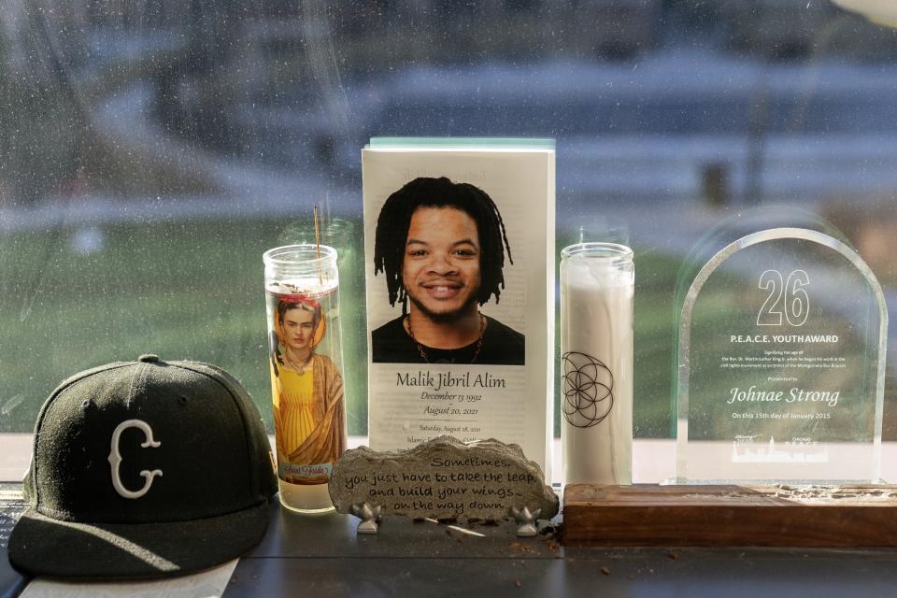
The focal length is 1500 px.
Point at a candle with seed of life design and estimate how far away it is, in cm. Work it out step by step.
Position in the image: (596, 363)
Opposite edges: (596, 243), (596, 482)
Apparent span = 482 - 243 = 239 px
Real span ≈ 18.6 cm
Distance from the camera = focal length · real span / apparent span = 1500 · 18.6 / 239 = 116.7 cm
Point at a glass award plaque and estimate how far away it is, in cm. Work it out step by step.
Position in the image: (781, 364)
Opposite edges: (766, 482), (798, 228)
Apparent span = √((798 - 766)² + (482 - 228)²) = 256 px
Real span ≈ 20.2 cm
Distance from the camera = focal length · real span / apparent span = 1500 · 20.2 / 256 = 118.4 cm
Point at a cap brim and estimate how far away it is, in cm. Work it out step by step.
Position in the image: (131, 545)
Opposite edges: (9, 552), (263, 533)
Apparent span = √((263 - 9)² + (552 - 533)²) = 255 px
Real span ≈ 18.7 cm
Distance from the camera = focal length · real span / apparent span = 1500 · 18.7 / 255 = 110.0 cm
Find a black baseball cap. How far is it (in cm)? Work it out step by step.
Position in the image: (144, 475)
Opposite edges: (13, 529), (263, 426)
Apparent span = √((263 - 13)² + (529 - 426)²) = 270 px
Real span ≈ 20.3 cm
Distance from the camera = focal length · real span / apparent span = 1500 · 20.3 / 270 = 112.8 cm
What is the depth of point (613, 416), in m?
1.177
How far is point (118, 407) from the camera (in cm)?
112.2
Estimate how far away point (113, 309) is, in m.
1.298
